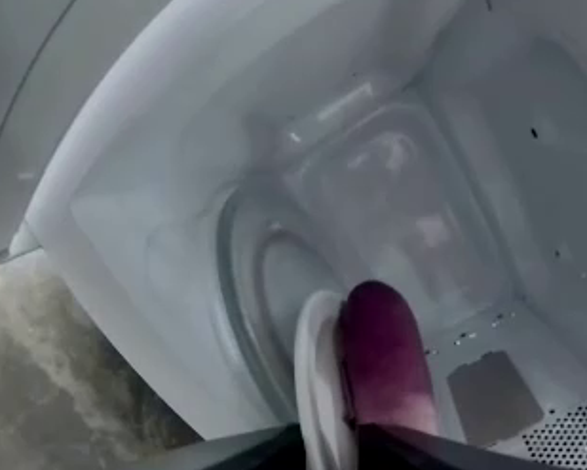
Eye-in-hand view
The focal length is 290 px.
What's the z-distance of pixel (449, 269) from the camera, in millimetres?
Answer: 307
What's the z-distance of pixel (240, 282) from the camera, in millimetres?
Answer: 138
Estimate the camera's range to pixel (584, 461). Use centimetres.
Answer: 9.1
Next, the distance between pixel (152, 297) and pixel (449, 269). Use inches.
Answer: 12.3
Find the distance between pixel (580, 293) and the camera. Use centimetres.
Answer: 15.8
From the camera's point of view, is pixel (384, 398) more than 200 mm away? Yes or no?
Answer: No.
